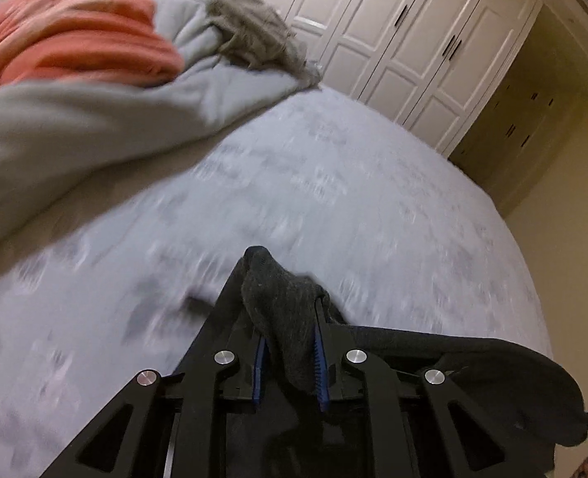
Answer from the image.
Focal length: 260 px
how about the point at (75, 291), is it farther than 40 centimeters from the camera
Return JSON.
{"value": false}
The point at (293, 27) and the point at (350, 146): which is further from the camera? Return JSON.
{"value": "point at (293, 27)"}
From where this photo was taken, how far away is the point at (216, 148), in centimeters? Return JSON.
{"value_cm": 45.6}
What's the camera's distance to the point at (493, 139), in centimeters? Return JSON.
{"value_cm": 279.1}
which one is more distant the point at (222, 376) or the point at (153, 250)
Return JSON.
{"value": "point at (153, 250)"}
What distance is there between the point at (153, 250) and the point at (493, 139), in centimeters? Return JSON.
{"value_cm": 435.5}
